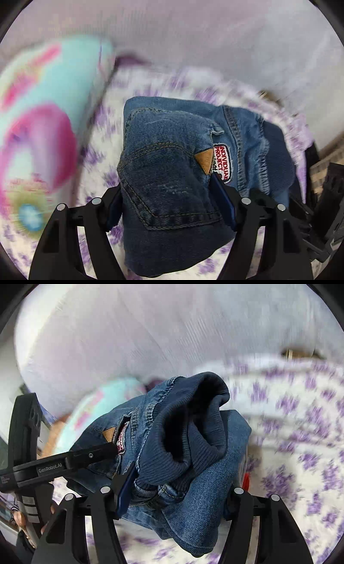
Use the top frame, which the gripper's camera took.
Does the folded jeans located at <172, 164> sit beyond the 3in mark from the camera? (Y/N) Y.
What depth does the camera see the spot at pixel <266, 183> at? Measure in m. 0.115m.
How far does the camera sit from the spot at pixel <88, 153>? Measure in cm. 22.1cm.
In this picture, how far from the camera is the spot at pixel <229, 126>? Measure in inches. 5.4in.
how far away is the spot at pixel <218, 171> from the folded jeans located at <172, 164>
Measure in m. 0.047m.
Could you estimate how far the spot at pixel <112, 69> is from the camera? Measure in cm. 29.1cm.
